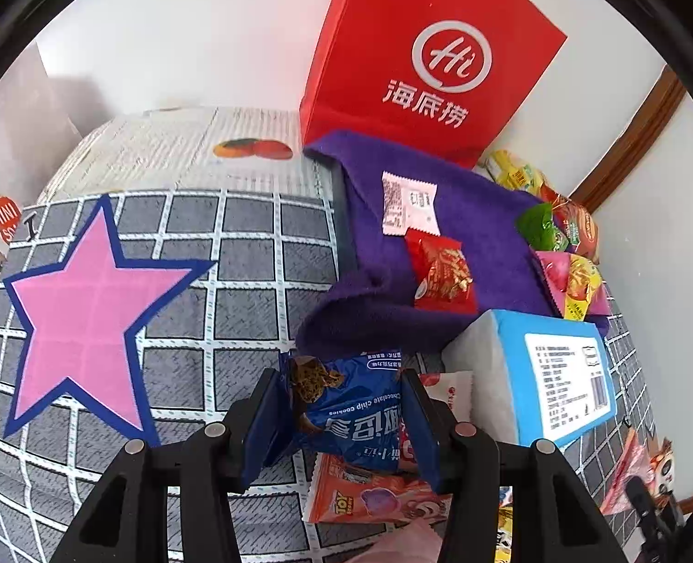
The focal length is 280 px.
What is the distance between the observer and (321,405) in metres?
0.103

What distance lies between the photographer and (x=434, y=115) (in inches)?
10.27

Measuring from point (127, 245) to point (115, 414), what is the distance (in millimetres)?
113

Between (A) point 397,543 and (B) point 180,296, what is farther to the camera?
(B) point 180,296

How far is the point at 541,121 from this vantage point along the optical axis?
0.370m

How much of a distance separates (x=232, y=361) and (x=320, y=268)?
85 millimetres

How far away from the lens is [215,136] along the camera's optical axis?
259 mm

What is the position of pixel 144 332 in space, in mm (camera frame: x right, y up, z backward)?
(-114, -26, -129)

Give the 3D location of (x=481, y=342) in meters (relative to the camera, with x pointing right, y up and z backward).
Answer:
(0.075, -0.033, -0.143)

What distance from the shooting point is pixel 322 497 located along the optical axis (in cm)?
10.8

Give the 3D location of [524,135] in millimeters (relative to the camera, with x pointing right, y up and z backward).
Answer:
(334, 280, -403)

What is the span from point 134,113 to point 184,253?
0.301 m

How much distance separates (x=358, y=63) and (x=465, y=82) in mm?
110

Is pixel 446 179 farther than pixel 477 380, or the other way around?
pixel 446 179

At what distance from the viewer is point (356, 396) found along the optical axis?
0.345ft

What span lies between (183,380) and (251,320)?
5.2cm

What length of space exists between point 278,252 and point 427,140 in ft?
0.737

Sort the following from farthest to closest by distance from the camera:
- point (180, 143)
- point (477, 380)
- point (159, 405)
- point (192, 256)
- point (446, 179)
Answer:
point (446, 179)
point (180, 143)
point (192, 256)
point (477, 380)
point (159, 405)

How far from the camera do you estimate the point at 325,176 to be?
0.853ft

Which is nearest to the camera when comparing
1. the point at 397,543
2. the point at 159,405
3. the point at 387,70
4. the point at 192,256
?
the point at 397,543

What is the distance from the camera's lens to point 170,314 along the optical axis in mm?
140

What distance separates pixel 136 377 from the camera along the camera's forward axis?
11.4 centimetres

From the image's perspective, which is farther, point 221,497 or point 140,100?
point 140,100
